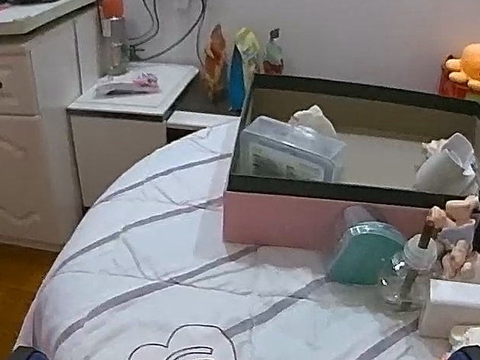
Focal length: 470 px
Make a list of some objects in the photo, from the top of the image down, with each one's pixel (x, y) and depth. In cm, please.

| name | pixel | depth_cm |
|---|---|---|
| clear plastic container | [268, 146] | 39.4 |
| teal plastic container | [365, 243] | 31.8 |
| clear glass bottle | [403, 282] | 30.7 |

